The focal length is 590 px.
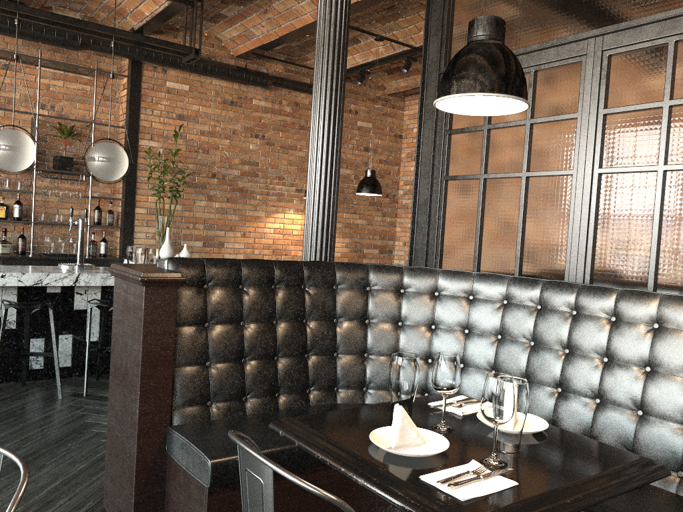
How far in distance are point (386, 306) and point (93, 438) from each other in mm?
2034

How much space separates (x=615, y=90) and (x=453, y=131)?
1076mm

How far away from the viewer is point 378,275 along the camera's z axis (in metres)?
3.14

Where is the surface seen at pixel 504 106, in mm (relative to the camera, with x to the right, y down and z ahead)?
(528, -484, 1913)

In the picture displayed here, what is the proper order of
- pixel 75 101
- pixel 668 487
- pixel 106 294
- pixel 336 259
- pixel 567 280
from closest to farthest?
pixel 668 487, pixel 567 280, pixel 106 294, pixel 75 101, pixel 336 259

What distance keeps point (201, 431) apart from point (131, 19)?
554 cm

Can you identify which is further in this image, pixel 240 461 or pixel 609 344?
pixel 609 344

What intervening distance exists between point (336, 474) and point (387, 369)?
2.24 ft

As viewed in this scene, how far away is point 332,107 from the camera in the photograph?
357cm

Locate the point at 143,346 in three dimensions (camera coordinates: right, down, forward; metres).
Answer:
(-0.81, 0.37, 2.42)

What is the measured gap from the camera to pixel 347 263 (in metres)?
3.14

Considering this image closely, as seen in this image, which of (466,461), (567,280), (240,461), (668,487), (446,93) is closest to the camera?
(240,461)

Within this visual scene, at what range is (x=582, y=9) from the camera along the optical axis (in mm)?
3144

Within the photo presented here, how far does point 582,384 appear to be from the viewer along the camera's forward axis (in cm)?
251

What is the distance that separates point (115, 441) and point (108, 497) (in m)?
0.29

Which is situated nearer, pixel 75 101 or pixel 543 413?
pixel 543 413

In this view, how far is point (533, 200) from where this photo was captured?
3.36 m

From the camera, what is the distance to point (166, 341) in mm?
2478

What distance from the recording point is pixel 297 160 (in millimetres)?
8123

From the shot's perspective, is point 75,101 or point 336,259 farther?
point 336,259

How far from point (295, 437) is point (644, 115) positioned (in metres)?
2.29

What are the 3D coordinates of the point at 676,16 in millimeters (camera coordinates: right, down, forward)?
(1543, -1104, 2722)

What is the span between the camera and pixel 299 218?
8.21 m
